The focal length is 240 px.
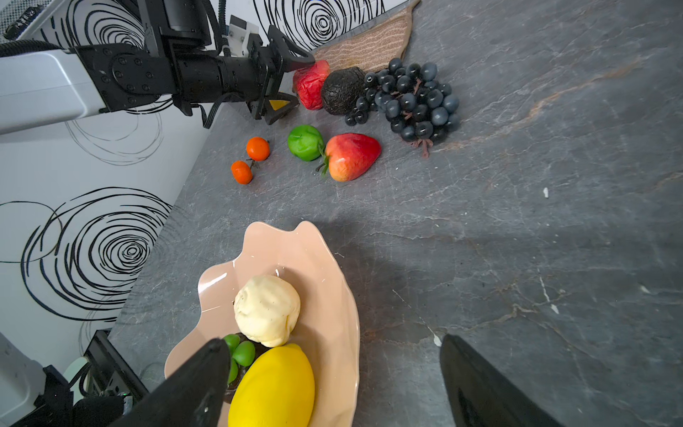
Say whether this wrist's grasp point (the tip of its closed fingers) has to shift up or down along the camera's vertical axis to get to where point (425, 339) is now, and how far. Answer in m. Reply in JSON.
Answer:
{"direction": "down", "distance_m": 0.054}

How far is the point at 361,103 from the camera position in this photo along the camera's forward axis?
0.34 meters

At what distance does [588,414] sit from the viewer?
0.15 meters

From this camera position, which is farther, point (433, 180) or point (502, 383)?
point (433, 180)

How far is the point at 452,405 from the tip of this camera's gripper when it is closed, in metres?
0.05

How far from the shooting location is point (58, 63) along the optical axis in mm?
227

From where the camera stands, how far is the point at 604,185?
18.4cm

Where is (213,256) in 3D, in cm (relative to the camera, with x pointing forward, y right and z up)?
(44.2, -22.2, -7.7)

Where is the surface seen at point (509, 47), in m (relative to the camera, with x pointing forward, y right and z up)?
(0.281, 0.207, 0.182)

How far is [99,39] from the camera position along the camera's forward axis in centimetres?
58.5

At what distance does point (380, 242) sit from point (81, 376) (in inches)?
24.04

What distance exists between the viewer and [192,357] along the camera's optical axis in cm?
7.9

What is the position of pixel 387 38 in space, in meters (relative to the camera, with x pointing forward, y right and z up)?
(0.400, 0.090, 0.272)

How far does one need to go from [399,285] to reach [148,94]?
1.128 ft

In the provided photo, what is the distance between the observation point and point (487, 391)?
67mm

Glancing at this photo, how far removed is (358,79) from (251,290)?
0.32 metres

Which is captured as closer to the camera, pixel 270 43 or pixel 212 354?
pixel 212 354

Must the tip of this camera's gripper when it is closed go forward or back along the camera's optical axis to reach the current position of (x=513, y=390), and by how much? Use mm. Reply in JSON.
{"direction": "back", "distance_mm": 30}

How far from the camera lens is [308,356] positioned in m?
0.25

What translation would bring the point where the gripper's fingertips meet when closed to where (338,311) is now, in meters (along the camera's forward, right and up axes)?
(0.139, 0.005, -0.041)

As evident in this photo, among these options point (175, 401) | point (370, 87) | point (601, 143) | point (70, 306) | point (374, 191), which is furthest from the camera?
point (70, 306)

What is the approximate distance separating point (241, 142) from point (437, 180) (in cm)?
48.0

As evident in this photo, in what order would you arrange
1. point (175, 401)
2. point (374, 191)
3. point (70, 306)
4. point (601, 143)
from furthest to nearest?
point (70, 306), point (374, 191), point (601, 143), point (175, 401)

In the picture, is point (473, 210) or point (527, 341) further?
point (473, 210)

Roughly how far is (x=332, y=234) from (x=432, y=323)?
0.15 m

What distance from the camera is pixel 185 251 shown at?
505 mm

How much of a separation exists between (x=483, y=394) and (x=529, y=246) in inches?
6.83
